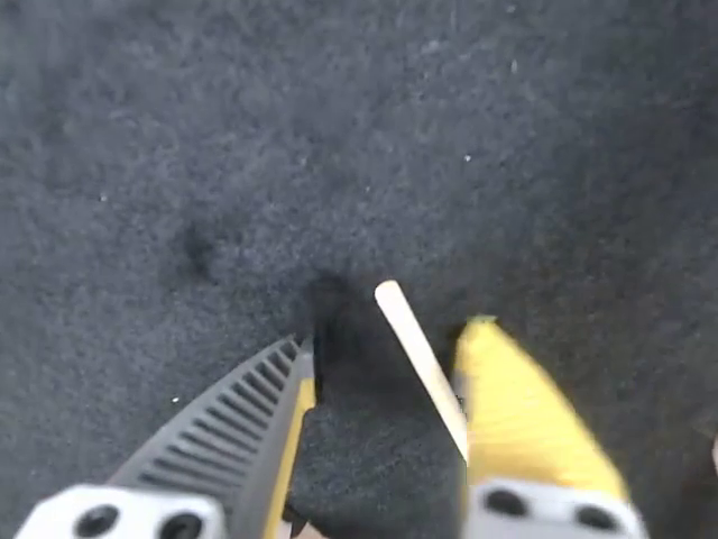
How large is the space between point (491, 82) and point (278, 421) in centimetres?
7.8

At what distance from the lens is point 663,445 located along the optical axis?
5.85 inches

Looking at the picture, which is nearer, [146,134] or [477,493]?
[477,493]

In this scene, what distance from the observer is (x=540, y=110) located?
10.3 cm

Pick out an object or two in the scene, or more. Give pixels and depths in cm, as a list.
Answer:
- loose chopstick [417,349]: 13.3 cm

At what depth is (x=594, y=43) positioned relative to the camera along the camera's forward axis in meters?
0.097

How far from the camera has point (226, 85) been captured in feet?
0.334

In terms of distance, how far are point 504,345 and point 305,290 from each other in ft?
0.156

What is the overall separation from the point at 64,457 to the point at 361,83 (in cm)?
13.9

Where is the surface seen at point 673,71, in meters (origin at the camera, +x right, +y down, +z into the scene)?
(0.063, -0.037, 0.099)

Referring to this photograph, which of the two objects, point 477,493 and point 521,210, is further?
point 521,210

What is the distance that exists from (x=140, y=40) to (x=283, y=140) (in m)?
0.032

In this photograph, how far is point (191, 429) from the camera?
94mm

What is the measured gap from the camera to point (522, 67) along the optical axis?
0.099m

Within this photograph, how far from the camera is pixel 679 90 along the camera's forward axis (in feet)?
0.330

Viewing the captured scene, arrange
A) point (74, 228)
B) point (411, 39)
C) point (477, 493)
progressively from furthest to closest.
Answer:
1. point (74, 228)
2. point (411, 39)
3. point (477, 493)

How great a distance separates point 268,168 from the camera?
0.110 metres

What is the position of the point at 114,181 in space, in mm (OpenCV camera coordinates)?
(-50, -18, 112)
